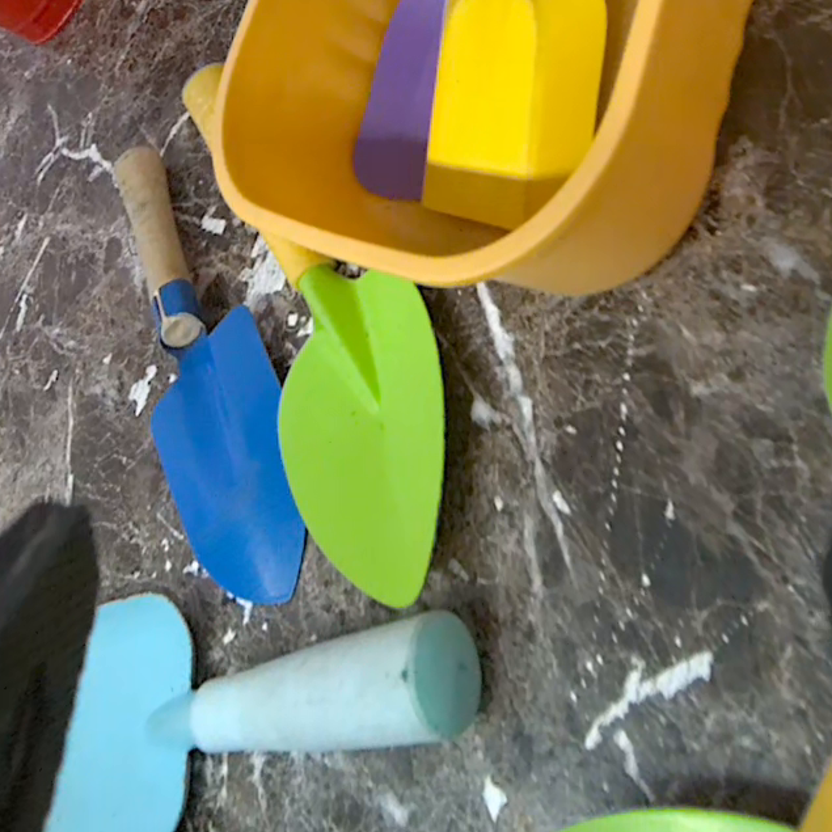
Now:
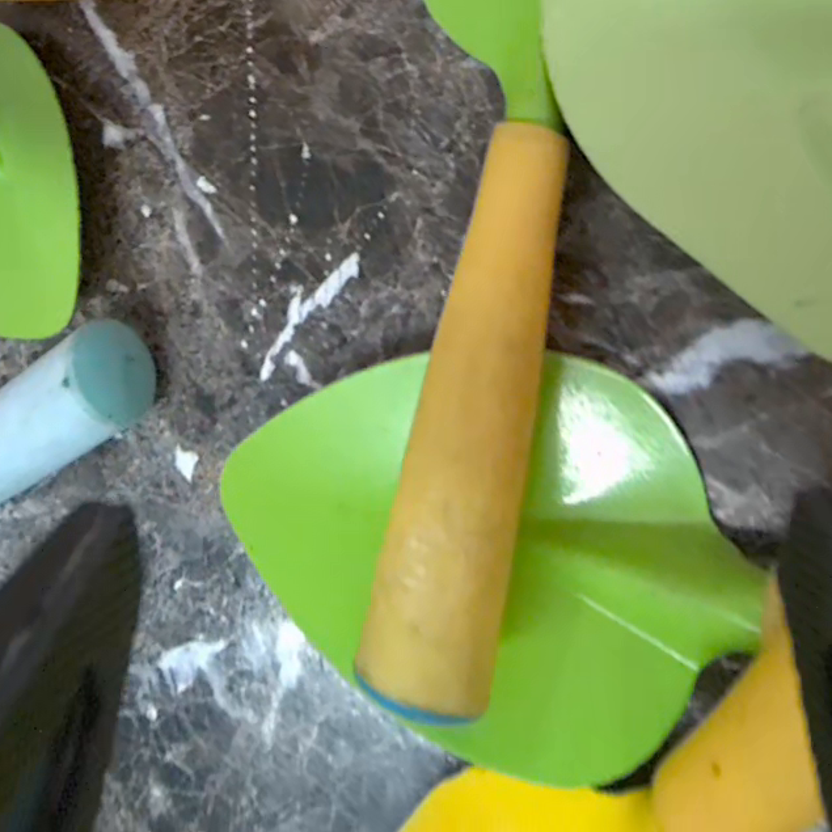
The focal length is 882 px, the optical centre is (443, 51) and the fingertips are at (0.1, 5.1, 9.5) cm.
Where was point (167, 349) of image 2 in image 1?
[495, 662]
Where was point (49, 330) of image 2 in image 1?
[396, 599]
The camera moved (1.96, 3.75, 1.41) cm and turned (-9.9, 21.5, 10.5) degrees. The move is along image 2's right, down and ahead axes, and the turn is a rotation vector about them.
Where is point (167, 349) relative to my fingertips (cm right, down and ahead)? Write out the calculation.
Same point in image 1: (495, 662)
Lens distortion: small, but non-square pixels can throw off triangulation
Depth by eye ≈ 23.1 cm
Right of the camera ≈ -7.2 cm
Down from the camera ≈ 7.3 cm
From the fingertips = (right, down, depth) - fingertips = (-7.2, 7.3, 23.1) - (0.1, 5.1, 9.5) = (-7.3, 2.2, 13.6) cm
If I closed now, would that point be between the fingertips? no
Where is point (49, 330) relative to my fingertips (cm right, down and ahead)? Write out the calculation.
Same point in image 1: (396, 599)
Lens distortion: small, but non-square pixels can throw off triangulation
Depth by eye ≈ 22.5 cm
Right of the camera ≈ -10.1 cm
Down from the camera ≈ 6.7 cm
From the fingertips = (right, down, depth) - fingertips = (-10.1, 6.7, 22.5) - (0.1, 5.1, 9.5) = (-10.2, 1.6, 13.0) cm
If I closed now, would that point be between the fingertips? no
